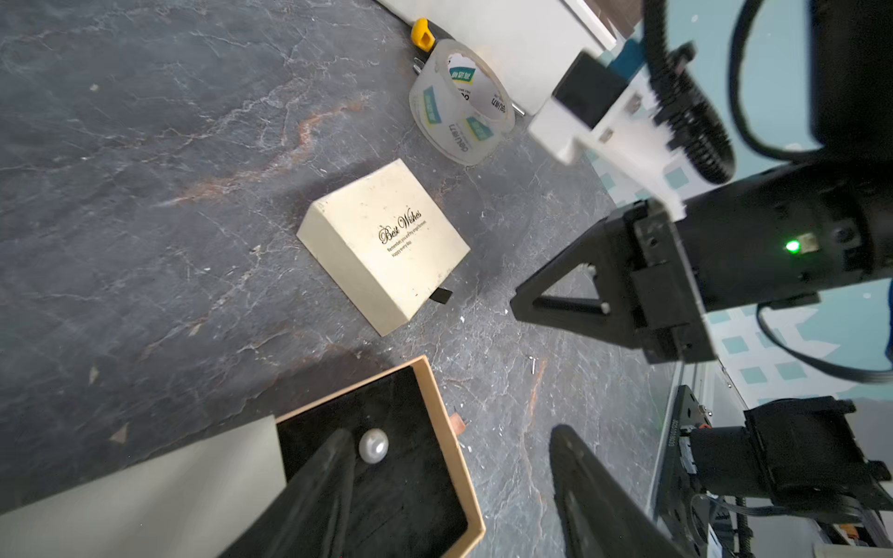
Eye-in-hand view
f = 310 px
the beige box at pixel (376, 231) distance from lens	18.3 centimetres.
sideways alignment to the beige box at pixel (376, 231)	Left by 4.3 centimetres.
